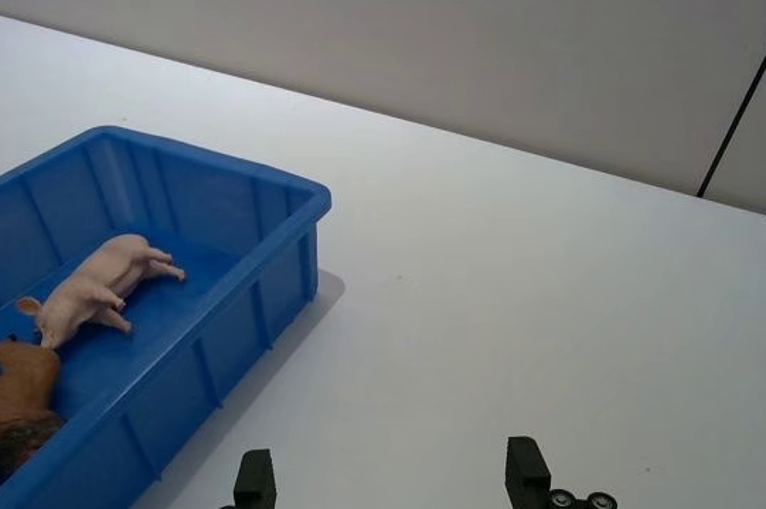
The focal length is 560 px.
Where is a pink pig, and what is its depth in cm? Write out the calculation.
Pixel: (88, 296)
Edge pixels: (43, 335), (167, 254)
Apparent size = √((167 − 43)² + (335 − 254)²) = 148 px
Real size ≈ 8.6 cm
Depth = focal length × real size / apparent size = 560 × 8.6 / 148 = 32.5 cm
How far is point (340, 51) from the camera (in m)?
0.546
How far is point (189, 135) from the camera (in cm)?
50.8
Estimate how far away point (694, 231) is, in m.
0.423
